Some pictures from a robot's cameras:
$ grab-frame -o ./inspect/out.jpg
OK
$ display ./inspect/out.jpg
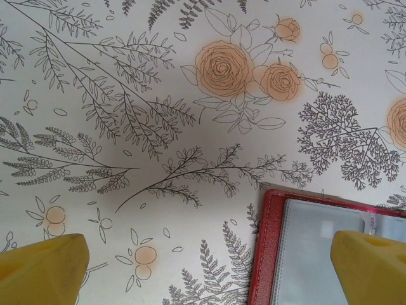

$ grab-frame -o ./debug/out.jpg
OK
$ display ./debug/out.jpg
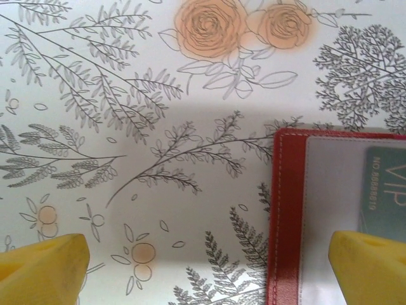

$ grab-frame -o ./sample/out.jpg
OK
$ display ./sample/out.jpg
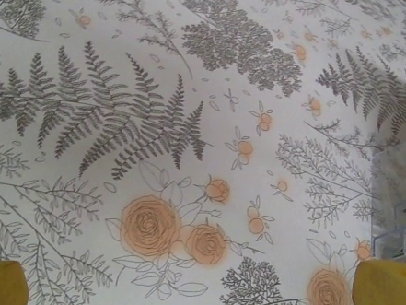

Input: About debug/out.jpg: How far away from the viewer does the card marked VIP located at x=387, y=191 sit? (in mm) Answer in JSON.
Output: {"value_mm": 118}
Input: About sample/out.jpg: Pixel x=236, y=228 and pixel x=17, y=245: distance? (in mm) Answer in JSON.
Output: {"value_mm": 142}
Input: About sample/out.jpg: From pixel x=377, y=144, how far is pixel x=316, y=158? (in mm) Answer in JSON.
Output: {"value_mm": 84}
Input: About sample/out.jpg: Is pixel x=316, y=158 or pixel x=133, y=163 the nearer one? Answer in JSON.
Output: {"value": "pixel x=133, y=163"}
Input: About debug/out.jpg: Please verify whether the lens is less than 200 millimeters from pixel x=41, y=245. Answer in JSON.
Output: {"value": true}
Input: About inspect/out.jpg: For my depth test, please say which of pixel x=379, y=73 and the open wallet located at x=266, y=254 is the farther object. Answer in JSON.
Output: {"value": "pixel x=379, y=73"}
